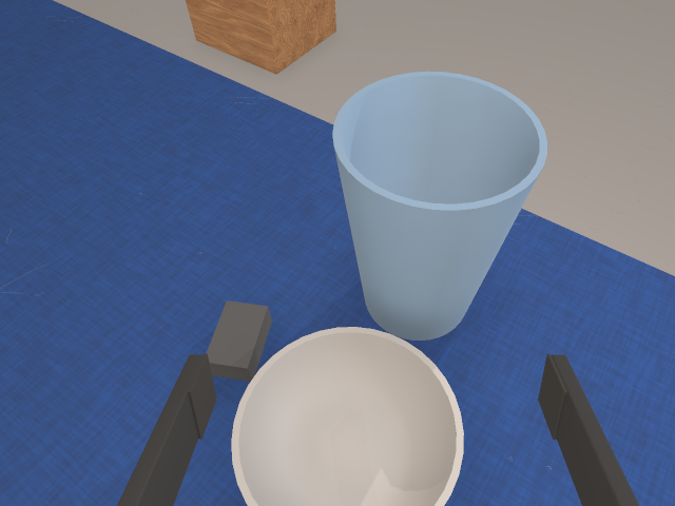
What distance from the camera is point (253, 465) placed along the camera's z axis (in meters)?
0.216

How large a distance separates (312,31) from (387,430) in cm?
193.1

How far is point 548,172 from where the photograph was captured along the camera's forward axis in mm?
1529

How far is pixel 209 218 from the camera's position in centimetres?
32.9

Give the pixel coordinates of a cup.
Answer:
(432, 162)

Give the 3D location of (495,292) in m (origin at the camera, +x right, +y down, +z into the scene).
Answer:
(0.089, 0.022, 0.285)

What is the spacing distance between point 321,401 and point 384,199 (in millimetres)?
115

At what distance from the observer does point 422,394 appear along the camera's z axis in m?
0.235

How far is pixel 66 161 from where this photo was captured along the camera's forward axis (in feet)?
1.202

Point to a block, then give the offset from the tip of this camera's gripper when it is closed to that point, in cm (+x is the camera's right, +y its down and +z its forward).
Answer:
[238, 341], offset (-6.0, 0.4, 9.4)

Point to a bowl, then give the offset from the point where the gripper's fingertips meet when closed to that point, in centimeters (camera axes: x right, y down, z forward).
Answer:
[348, 425], offset (-0.7, 4.1, 7.6)

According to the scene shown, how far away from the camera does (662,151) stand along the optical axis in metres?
1.568

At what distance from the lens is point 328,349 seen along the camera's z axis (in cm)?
24.6

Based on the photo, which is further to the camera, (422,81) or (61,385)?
(61,385)

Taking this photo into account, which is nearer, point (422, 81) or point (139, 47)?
point (422, 81)

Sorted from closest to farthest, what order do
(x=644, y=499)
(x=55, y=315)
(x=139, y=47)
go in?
(x=644, y=499) → (x=55, y=315) → (x=139, y=47)

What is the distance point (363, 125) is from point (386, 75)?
5.753ft

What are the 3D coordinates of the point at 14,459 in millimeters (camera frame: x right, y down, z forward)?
(-145, 93, 242)

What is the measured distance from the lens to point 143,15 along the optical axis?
2181mm

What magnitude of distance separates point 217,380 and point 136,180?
0.161 metres
